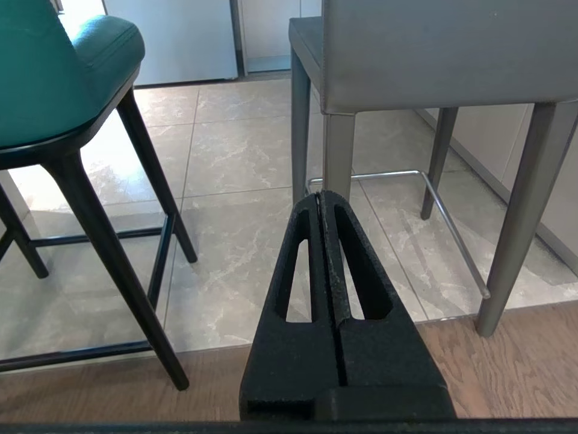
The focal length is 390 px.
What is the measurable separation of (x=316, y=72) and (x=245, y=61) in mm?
1775

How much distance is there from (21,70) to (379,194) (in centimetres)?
107.4

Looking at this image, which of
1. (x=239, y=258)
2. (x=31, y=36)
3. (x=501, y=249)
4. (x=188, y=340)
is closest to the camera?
(x=31, y=36)

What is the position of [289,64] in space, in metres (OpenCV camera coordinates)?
(0.001, -0.909, 2.292)

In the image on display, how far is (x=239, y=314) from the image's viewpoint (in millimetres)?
928

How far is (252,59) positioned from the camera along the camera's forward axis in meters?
2.247

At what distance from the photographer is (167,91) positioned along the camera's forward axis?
83.05 inches

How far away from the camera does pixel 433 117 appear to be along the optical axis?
1614mm

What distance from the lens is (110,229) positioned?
23.24 inches

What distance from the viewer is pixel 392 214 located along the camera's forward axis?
3.984 ft

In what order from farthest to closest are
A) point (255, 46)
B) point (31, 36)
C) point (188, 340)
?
1. point (255, 46)
2. point (188, 340)
3. point (31, 36)

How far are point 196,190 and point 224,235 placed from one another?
27.9 cm

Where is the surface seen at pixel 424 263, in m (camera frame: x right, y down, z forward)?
(0.366, 0.124, 1.044)

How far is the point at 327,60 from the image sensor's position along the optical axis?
49.0 centimetres

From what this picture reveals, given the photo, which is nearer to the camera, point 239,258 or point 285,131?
point 239,258

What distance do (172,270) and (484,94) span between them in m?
0.845

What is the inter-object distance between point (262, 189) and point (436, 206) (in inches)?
22.82

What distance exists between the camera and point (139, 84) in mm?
2143

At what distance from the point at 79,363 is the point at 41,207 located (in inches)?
27.08

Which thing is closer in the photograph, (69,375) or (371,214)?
(69,375)

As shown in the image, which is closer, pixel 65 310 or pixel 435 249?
pixel 65 310

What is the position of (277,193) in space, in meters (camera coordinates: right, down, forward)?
(-0.041, -0.082, 1.322)

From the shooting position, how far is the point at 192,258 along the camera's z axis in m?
1.058
